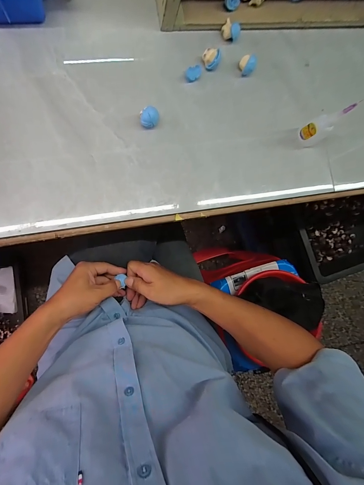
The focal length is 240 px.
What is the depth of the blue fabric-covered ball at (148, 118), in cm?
35.7
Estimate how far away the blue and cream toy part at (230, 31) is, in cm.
38.8
